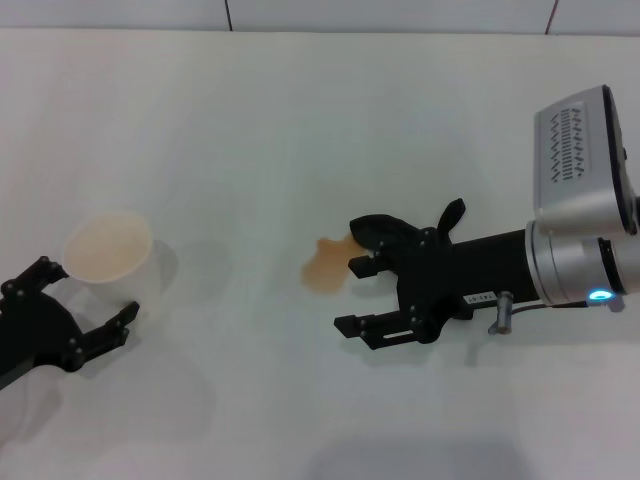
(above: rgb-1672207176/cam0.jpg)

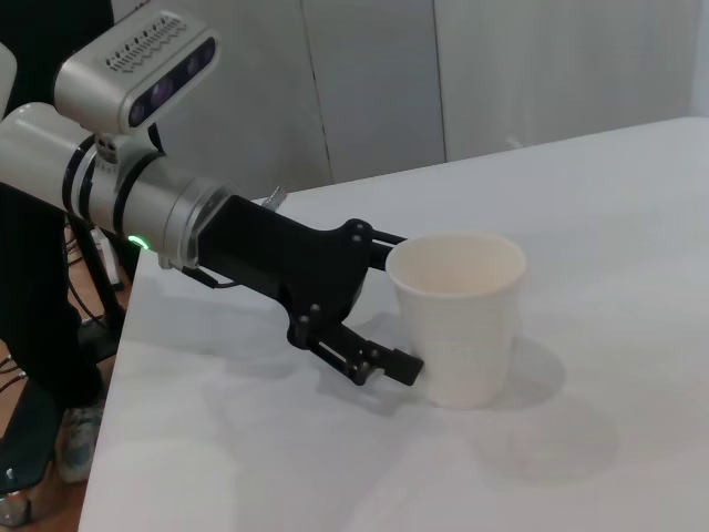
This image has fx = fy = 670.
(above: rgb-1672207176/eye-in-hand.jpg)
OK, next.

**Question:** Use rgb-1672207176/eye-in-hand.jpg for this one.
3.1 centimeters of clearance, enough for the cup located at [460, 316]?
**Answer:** No

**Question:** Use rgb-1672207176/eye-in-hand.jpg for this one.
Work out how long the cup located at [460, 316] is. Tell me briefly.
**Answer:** around 10.0 centimeters

